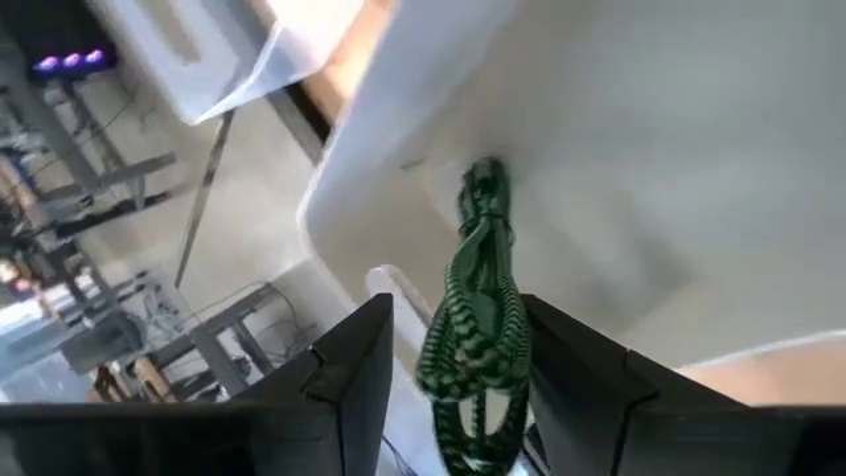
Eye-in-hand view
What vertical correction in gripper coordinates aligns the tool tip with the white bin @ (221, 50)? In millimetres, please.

up by 75 millimetres

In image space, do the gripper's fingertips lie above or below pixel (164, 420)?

above

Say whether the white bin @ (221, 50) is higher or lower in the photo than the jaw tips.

higher

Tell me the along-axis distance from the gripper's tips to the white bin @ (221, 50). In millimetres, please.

164 millimetres

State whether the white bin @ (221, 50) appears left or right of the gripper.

left

